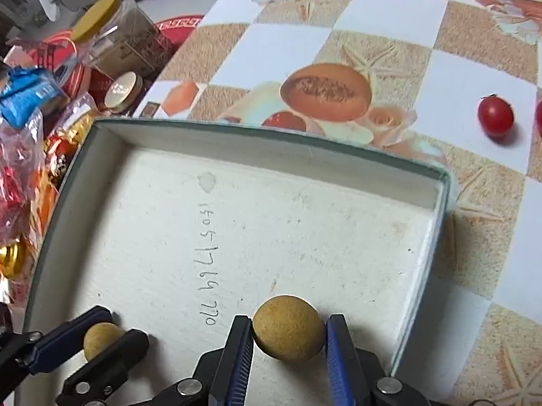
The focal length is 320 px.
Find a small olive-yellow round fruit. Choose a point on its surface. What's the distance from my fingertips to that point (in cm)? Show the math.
Where the fingertips would meet: at (289, 333), depth ≈ 12.9 cm
Small olive-yellow round fruit: at (288, 326), depth ≈ 10.8 cm
Forward = object depth - fingertip depth = 10.8 - 12.9 = -2.1 cm
Right of the fingertips ≈ -0.1 cm
Down from the fingertips ≈ -0.9 cm
Total distance = √(forward² + right² + down²) = √((-2.1)² + (-0.1)² + (-0.9)²) = 2.3 cm
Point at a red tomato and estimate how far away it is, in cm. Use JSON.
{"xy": [494, 113], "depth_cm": 11.9}
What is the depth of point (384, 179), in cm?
12.4
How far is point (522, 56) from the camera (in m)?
0.13
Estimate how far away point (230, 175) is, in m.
0.17
